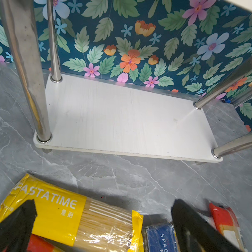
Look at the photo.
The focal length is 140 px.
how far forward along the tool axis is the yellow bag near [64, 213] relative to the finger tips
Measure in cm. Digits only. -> 10.7
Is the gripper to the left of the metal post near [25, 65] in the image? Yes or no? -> no
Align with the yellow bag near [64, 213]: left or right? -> left
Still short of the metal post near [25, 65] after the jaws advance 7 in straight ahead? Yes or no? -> no
